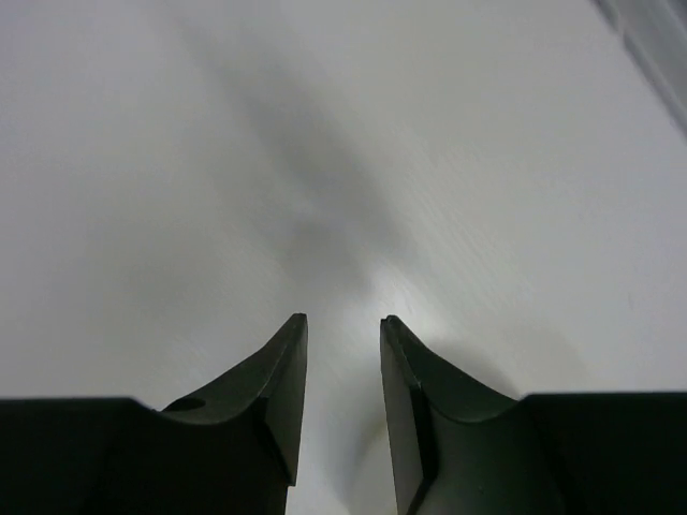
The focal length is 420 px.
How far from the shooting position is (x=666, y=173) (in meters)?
0.289

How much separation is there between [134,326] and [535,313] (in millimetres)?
280

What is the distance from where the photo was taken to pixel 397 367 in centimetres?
10.1

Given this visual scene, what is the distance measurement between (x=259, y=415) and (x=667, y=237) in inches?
12.96

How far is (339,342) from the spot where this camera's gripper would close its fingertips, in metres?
0.151

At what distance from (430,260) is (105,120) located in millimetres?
235

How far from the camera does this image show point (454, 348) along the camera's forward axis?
29.9 centimetres

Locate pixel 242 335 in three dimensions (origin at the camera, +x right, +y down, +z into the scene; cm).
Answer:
(-7.6, 5.0, 29.3)

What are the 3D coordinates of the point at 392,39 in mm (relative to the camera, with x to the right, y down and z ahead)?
(27, -146, 274)

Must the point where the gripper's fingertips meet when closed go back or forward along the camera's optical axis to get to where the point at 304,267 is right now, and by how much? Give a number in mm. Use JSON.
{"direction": "forward", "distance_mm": 140}

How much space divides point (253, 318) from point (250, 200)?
8.1 centimetres

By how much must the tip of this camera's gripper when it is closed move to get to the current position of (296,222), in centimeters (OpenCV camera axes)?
(-3.4, -4.9, 13.7)

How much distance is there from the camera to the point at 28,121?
27.3 centimetres

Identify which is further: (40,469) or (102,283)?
(102,283)

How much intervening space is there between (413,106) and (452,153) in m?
0.041

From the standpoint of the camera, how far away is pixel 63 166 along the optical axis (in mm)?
277

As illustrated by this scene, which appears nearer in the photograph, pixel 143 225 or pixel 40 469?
pixel 40 469

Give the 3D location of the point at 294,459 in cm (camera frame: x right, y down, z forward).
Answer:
(-1.6, 5.5, 11.6)

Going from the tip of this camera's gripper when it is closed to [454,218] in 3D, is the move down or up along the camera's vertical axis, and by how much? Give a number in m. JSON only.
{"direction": "up", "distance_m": 0.052}

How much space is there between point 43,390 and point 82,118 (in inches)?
7.45

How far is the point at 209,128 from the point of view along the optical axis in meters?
0.277

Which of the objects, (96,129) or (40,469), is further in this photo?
(96,129)

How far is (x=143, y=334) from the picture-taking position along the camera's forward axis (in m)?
0.291

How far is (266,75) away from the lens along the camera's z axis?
0.275 meters

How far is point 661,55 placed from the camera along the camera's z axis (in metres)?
0.278
